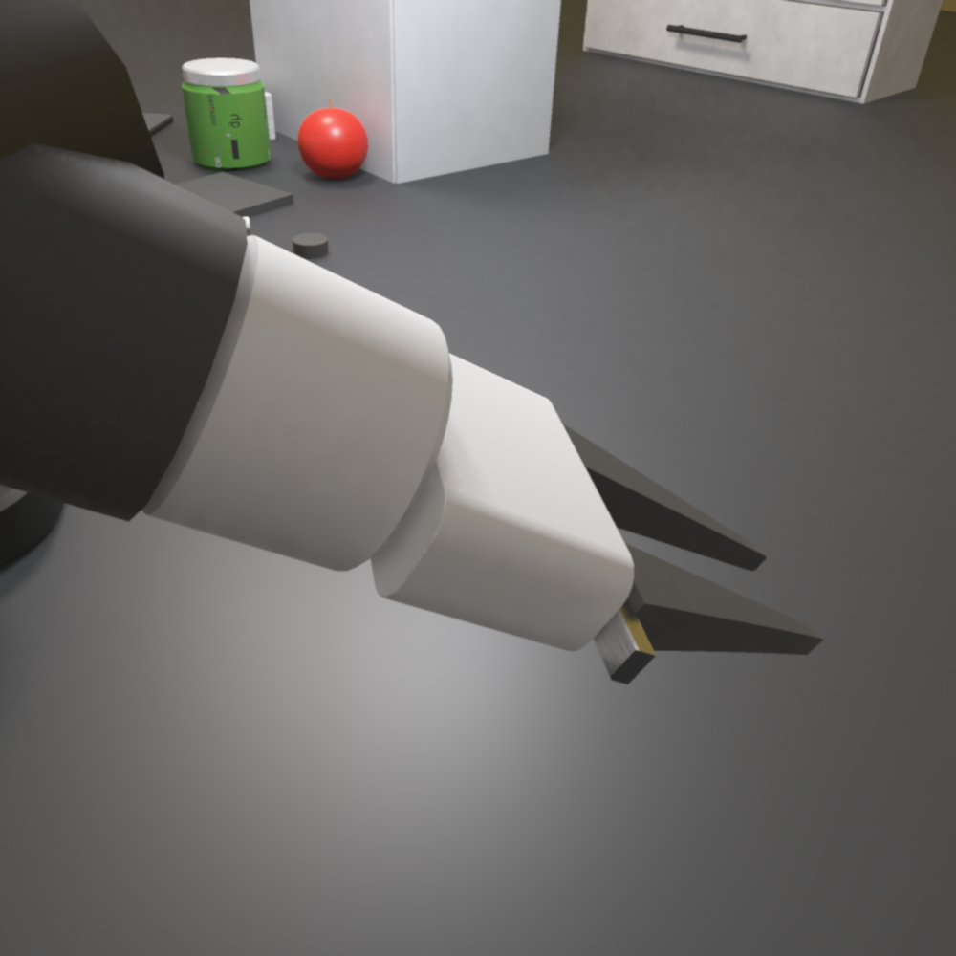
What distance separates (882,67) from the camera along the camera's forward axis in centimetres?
134.8

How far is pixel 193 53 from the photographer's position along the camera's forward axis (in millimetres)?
1488

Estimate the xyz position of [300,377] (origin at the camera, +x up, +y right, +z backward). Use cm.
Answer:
(1.9, -3.3, -15.6)

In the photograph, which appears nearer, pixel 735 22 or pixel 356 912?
pixel 356 912

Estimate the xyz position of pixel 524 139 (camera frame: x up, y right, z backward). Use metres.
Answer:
(0.403, 0.055, -1.003)

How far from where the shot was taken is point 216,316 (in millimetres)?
147

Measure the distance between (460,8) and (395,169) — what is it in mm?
172

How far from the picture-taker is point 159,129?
3.440ft

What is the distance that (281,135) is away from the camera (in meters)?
1.06

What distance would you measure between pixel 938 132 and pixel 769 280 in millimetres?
710

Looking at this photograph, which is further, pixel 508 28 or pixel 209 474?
pixel 508 28

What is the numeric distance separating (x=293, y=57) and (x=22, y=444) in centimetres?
97.9

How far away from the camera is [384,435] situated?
0.17 meters

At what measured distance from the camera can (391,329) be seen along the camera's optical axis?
17.2 cm

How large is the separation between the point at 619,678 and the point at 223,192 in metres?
0.79

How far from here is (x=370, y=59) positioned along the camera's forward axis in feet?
2.86

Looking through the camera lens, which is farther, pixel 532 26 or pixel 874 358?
pixel 532 26
